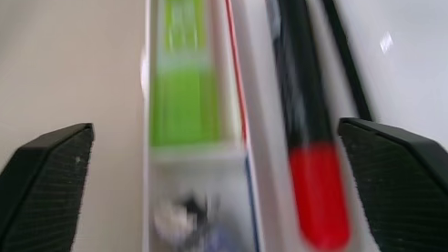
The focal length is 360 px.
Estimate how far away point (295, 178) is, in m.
0.14
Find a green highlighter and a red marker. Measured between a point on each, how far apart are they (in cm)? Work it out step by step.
Green highlighter: pixel (186, 118), depth ≈ 14.6 cm
Red marker: pixel (313, 157), depth ≈ 13.5 cm
Offset in the image plane ≈ 5.0 cm
Depth offset = 14.6 − 13.5 = 1.1 cm
Straight-line distance = √(offset in the image plane² + depth offset²) = √(5.0² + 1.1²) = 5.1 cm
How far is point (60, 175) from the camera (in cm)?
7.8
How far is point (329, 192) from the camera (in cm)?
13.0
